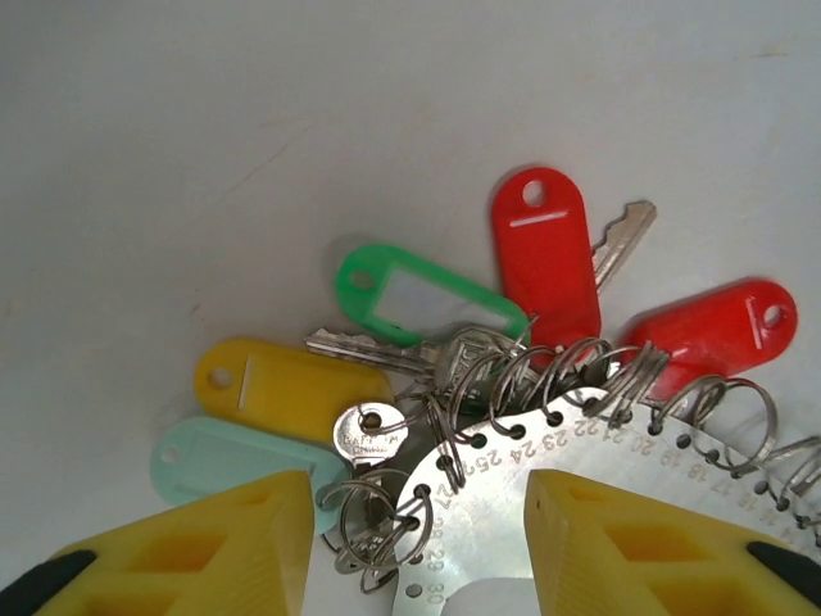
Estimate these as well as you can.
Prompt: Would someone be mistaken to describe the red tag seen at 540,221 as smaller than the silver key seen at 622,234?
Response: yes

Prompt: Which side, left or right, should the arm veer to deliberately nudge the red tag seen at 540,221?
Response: right

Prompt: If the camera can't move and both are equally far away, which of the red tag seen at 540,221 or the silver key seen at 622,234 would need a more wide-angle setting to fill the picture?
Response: the red tag

